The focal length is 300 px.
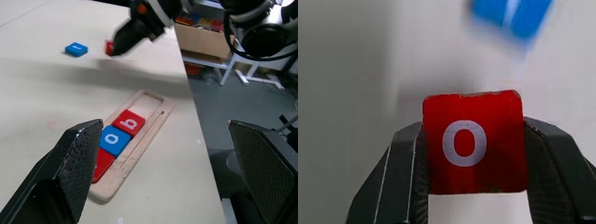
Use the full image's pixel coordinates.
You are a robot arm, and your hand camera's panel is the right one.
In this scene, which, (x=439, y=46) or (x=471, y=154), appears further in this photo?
(x=439, y=46)

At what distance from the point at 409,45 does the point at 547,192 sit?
0.108 m

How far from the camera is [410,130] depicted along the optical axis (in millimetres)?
91

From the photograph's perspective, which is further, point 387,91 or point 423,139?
point 387,91

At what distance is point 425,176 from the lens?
8.8cm

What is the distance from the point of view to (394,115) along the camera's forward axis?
14.8cm

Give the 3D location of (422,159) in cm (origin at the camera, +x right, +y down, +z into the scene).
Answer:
(-0.7, 1.3, 8.4)

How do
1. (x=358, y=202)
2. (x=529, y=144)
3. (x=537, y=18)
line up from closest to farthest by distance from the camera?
1. (x=358, y=202)
2. (x=529, y=144)
3. (x=537, y=18)

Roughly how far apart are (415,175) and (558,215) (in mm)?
33

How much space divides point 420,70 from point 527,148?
0.260 feet

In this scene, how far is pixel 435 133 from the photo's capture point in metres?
0.097

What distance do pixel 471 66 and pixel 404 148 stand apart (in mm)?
85

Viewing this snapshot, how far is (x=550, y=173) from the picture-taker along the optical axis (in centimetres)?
7.0

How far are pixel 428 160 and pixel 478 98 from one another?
2.5cm

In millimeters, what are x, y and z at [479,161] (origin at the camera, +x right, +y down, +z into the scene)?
(10, 15, 94)

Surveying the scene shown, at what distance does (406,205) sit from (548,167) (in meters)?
0.034

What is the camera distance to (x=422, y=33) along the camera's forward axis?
156 millimetres

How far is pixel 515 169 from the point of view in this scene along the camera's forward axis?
0.093 m

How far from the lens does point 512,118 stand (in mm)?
95

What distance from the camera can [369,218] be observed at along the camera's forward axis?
0.197ft

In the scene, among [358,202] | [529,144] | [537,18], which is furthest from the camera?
[537,18]

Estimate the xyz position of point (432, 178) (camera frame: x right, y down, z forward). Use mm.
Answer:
(-4, 21, 96)

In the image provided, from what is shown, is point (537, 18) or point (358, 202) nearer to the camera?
point (358, 202)
